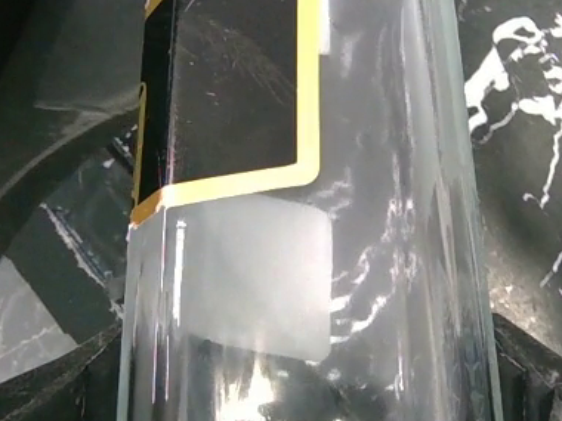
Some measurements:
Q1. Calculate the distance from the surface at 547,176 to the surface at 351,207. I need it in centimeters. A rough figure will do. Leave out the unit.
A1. 22

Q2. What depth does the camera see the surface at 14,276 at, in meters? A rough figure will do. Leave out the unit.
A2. 0.48

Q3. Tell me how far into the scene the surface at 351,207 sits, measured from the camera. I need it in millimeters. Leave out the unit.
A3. 109

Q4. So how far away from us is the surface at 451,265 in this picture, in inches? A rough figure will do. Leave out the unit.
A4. 4

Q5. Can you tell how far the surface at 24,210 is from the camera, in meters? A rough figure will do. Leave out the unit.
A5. 0.20

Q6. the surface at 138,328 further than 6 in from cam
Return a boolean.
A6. False

